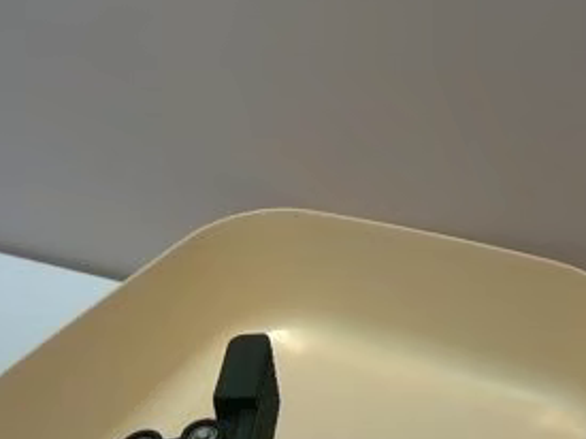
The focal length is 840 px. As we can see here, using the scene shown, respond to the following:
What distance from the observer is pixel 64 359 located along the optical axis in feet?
1.38

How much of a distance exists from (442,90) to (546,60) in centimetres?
5.5

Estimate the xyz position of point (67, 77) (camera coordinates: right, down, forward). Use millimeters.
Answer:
(-132, -85, 523)

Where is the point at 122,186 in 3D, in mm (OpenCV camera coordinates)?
(-105, -22, 556)

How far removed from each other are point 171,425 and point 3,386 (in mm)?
93

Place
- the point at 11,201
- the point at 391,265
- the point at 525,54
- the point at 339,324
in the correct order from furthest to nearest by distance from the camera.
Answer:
1. the point at 11,201
2. the point at 339,324
3. the point at 391,265
4. the point at 525,54

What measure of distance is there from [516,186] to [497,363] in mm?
102

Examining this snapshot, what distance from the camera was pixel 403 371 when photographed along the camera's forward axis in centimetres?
46.0

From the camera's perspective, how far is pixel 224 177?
0.50 meters

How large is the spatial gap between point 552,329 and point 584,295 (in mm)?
30

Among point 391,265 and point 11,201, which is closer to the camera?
point 391,265

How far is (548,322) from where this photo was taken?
0.40 metres

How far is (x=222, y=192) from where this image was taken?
0.51m

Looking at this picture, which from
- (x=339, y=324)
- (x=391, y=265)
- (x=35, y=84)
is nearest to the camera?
(x=391, y=265)

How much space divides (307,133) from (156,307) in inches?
4.72

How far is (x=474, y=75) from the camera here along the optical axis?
0.36 metres

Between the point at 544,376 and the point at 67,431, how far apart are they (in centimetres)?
23.3

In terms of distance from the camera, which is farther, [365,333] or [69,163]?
[69,163]

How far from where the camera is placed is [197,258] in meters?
0.47

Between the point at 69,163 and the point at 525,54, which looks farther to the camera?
the point at 69,163

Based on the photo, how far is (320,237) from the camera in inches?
18.42

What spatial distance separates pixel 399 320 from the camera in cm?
46.2

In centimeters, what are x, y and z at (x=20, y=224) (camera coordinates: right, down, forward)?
(-19.3, 0.3, 64.7)
